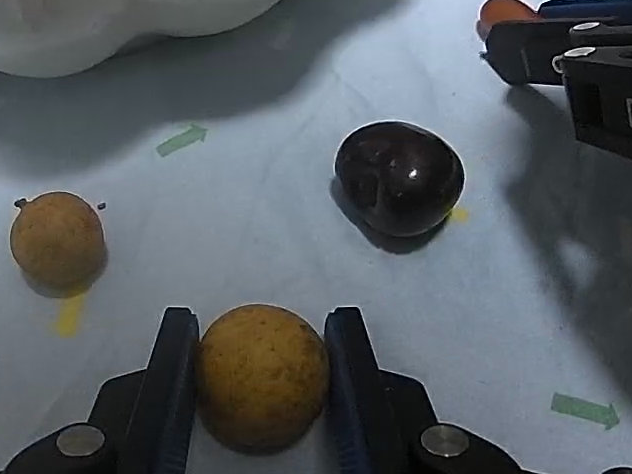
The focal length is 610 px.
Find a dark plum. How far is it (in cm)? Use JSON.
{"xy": [399, 178], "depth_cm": 13.0}
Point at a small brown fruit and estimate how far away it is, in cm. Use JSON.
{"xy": [56, 243], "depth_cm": 12.9}
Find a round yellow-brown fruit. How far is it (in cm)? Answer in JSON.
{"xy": [261, 376], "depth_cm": 10.1}
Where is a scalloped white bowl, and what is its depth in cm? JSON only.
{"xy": [89, 11], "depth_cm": 13.1}
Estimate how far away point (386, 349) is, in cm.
12.4
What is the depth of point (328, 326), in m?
0.117
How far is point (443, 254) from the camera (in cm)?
13.9
